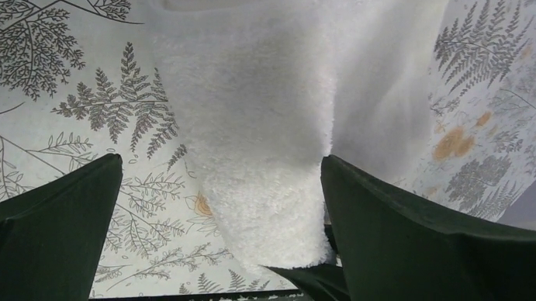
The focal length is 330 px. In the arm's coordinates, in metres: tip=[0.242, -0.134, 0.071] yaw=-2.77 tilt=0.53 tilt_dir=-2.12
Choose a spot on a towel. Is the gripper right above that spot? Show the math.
Towel: at (242, 21)
Going straight down, the gripper lands at: (201, 134)
Offset right in the picture ~ 0.018 m
Offset up in the picture ~ 0.056 m
Picture right, in the arm's axes = (cos(yaw), sin(yaw)) = (cos(-2.77), sin(-2.77)) = (-0.932, -0.363)
Picture up, in the arm's axes = (-sin(yaw), cos(yaw)) = (0.363, -0.932)
Move = offset right * picture right + offset up * picture up = 0.018 * (-0.932, -0.363) + 0.056 * (0.363, -0.932) = (0.004, -0.059) m
New position = tip + move = (0.242, -0.134) + (0.004, -0.059) = (0.246, -0.193) m
Length of the move = sqrt(0.004**2 + (-0.059)**2) = 0.059 m
Lined up (within 0.02 m)? 0.059 >= 0.02, so no
